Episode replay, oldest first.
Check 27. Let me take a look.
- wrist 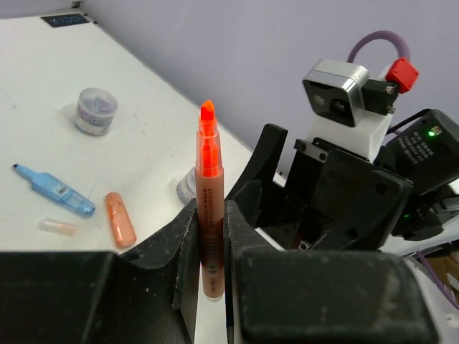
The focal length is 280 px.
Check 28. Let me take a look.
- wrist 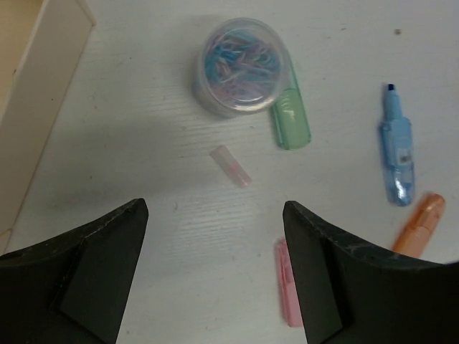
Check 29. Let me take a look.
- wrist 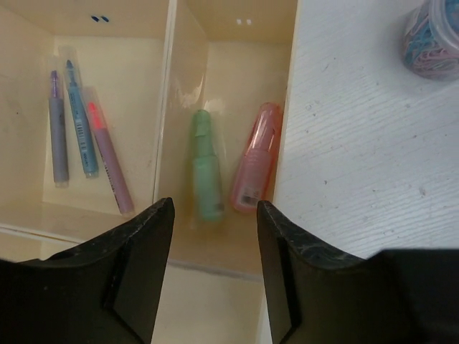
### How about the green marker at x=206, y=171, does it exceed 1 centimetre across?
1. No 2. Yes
2. Yes

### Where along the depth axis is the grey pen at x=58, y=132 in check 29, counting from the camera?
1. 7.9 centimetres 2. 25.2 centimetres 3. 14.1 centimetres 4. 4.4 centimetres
2. 25.2 centimetres

